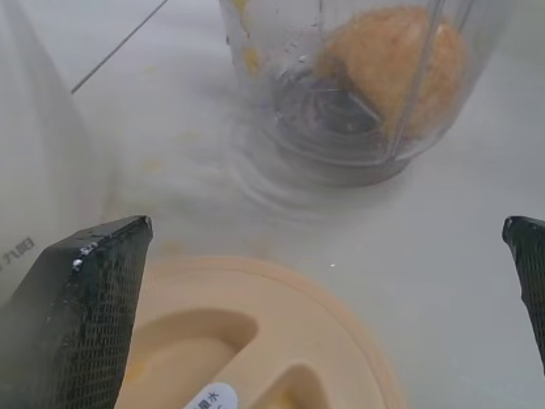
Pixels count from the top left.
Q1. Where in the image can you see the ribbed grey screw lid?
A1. The camera can't see the ribbed grey screw lid from here.

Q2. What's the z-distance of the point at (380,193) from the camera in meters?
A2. I'd estimate 0.235 m.

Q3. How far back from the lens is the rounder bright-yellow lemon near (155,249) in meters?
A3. I can't answer that: there isn't a rounder bright-yellow lemon in the photo.

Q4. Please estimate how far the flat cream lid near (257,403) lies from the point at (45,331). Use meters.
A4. Roughly 0.106 m.

